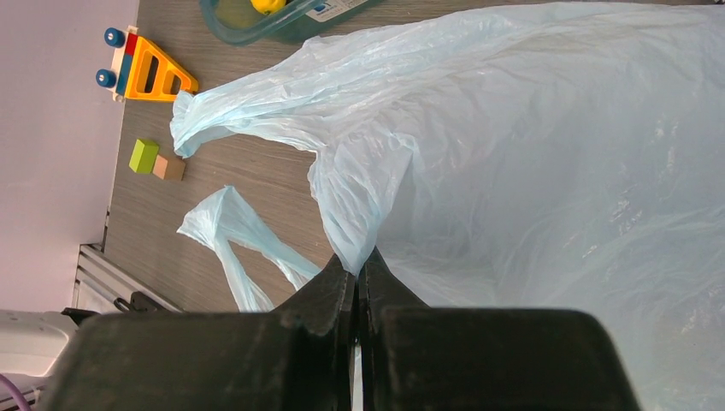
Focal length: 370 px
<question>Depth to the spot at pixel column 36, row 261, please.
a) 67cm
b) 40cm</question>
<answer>a) 67cm</answer>
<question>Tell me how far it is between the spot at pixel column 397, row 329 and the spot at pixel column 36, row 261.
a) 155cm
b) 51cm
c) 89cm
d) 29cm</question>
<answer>c) 89cm</answer>
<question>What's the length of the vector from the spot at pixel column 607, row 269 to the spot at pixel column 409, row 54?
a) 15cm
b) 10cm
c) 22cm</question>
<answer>c) 22cm</answer>
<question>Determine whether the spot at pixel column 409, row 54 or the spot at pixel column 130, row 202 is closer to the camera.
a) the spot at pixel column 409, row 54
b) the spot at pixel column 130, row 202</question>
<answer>a) the spot at pixel column 409, row 54</answer>
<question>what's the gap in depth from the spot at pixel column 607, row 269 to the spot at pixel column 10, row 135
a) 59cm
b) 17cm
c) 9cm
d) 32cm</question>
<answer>d) 32cm</answer>
